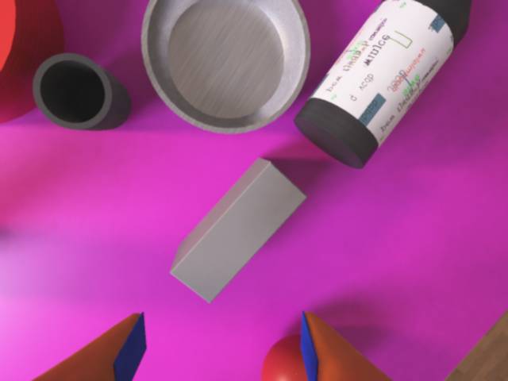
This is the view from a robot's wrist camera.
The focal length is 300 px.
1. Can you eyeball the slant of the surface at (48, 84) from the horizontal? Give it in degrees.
around 90°
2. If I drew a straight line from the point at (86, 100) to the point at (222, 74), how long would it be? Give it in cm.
around 8.7cm
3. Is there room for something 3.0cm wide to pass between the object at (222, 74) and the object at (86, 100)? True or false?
false
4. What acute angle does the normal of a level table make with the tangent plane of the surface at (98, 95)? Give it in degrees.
around 90°
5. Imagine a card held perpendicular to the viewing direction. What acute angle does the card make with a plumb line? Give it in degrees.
around 78°
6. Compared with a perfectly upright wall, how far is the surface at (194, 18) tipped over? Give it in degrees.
around 90°
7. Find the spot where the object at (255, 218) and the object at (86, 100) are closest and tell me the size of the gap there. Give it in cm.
around 8.0cm
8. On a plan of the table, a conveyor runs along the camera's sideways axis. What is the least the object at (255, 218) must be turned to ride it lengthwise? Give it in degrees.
around 47°
